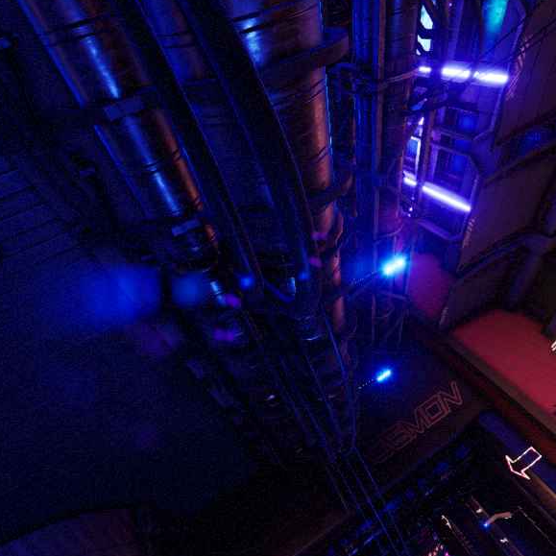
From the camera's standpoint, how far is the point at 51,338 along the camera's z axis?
578 cm

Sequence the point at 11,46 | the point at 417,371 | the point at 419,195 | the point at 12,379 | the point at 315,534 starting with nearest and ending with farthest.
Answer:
1. the point at 11,46
2. the point at 12,379
3. the point at 419,195
4. the point at 315,534
5. the point at 417,371

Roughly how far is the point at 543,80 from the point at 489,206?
148 inches

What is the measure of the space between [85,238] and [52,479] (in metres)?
7.59

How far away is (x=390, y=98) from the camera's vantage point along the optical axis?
8.09 metres

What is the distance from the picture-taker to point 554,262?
13.7 metres

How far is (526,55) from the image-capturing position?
7274 millimetres

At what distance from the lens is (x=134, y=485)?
1021 centimetres

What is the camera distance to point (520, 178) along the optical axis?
10584 millimetres

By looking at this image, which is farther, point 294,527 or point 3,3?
point 294,527

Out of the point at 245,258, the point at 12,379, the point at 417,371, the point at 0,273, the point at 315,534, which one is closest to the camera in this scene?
the point at 245,258

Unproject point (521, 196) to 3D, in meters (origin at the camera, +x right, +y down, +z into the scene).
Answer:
(9.03, -3.02, 11.35)

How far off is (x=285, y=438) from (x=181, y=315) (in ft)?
25.3

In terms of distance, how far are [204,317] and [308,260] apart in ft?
13.1

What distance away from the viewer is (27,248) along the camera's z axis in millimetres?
4738

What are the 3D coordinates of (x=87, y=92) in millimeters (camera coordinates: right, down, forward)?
(-1926, -1877, 3126)

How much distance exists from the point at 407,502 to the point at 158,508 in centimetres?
1218

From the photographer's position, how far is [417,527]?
16.2 meters

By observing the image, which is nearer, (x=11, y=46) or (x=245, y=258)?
(x=245, y=258)

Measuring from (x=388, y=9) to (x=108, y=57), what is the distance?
681cm

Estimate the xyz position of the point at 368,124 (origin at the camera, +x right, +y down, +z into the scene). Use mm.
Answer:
(2577, -4386, 8769)

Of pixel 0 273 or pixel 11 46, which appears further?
pixel 0 273

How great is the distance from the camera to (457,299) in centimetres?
1416
